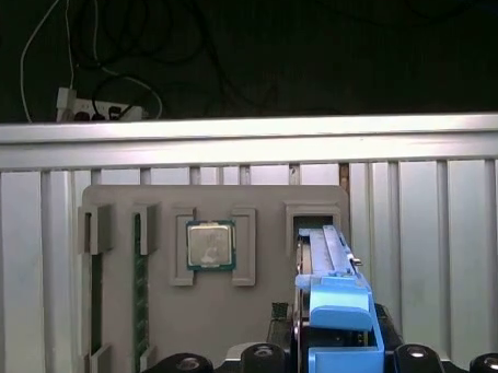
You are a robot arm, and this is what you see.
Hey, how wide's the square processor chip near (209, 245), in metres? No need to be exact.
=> 0.04m
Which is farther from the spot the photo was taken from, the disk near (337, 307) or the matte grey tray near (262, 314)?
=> The matte grey tray
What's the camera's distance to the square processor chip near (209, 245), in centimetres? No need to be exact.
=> 33cm
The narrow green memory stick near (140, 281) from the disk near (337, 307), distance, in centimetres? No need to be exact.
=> 24cm
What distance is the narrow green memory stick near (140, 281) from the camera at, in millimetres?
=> 324mm
